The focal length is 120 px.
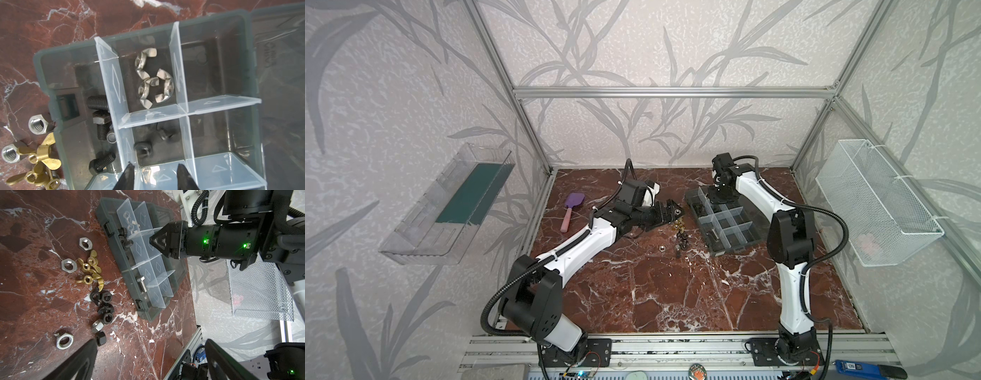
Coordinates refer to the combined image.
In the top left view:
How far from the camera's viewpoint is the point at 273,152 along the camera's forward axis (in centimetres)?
16.6

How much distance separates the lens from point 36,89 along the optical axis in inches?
6.64

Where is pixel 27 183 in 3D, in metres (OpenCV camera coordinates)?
(-0.182, 0.121, 0.180)

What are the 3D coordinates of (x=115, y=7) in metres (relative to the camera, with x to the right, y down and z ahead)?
(-0.045, -0.101, 0.158)

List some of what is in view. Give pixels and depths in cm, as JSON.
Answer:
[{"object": "divider", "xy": [124, 140], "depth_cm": 12.0}, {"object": "black screws", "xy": [97, 102], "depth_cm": 15.0}]

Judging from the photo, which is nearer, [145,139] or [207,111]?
[207,111]

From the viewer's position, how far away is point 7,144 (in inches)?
6.94

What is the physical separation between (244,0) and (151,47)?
0.413ft

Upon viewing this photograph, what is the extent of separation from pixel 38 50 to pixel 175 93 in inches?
7.26

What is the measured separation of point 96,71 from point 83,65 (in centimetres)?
1.8

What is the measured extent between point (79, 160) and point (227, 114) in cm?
19.1

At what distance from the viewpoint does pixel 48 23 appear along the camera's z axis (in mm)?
161

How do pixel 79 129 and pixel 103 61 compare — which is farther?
pixel 79 129

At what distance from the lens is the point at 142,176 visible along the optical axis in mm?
151

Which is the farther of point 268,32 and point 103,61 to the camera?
point 268,32

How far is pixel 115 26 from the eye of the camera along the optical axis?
0.524ft

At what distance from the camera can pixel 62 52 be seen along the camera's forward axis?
0.120 m

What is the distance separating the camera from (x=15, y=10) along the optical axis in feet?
0.529
